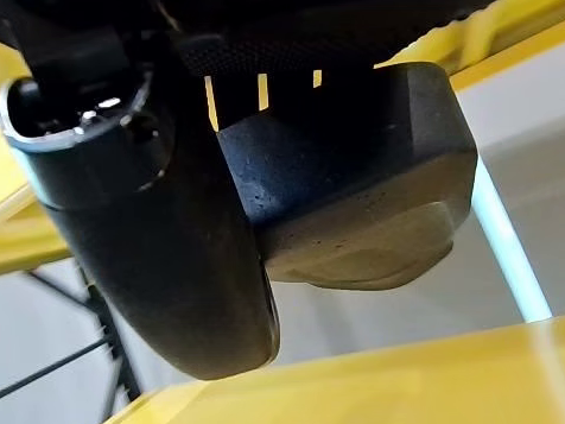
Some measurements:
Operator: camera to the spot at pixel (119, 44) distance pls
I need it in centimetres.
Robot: ~4.9 cm
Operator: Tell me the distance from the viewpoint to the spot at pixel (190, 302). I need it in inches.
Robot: ~2.7 in
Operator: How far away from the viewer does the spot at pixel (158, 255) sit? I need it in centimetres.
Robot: ~6.0 cm
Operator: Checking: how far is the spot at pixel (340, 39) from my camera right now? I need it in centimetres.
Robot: ~6.4 cm
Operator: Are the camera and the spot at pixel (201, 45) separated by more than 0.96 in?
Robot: yep
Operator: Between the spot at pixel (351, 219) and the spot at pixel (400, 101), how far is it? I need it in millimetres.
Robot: ~29 mm
